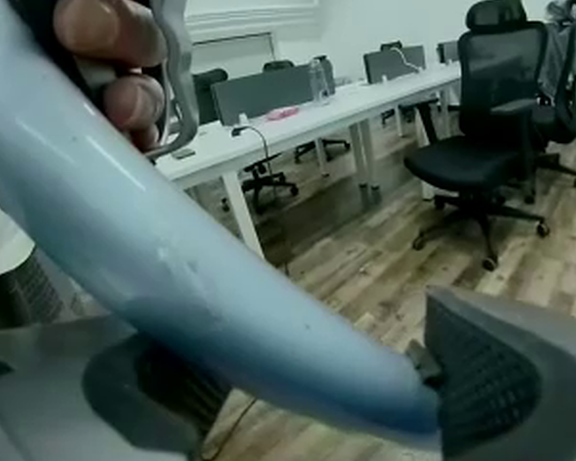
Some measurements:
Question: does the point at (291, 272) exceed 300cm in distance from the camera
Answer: No

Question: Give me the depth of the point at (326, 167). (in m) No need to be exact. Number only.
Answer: 2.88

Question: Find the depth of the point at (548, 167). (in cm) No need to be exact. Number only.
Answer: 143

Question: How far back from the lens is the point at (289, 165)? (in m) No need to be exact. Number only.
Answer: 3.26

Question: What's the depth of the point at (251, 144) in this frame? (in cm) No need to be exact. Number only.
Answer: 100

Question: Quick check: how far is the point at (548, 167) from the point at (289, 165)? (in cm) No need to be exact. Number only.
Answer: 253

